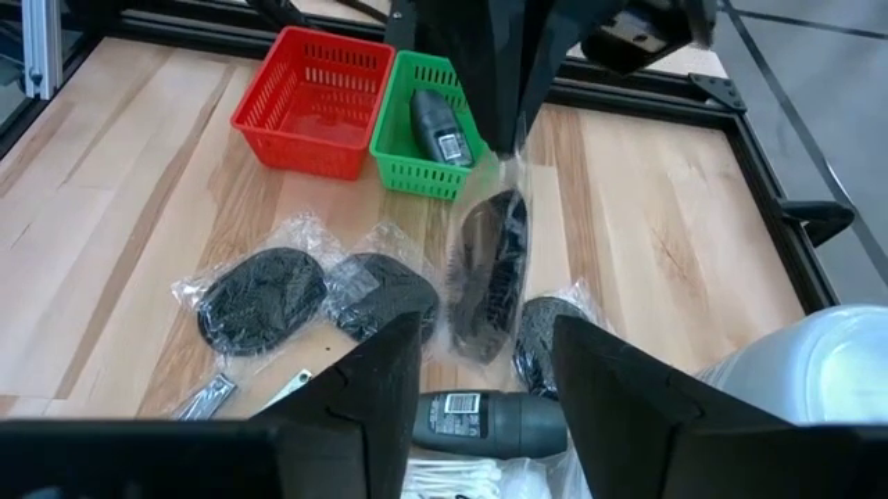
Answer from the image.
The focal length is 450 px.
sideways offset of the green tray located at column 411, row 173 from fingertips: left by 4.1 cm
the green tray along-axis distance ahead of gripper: 29.2 cm
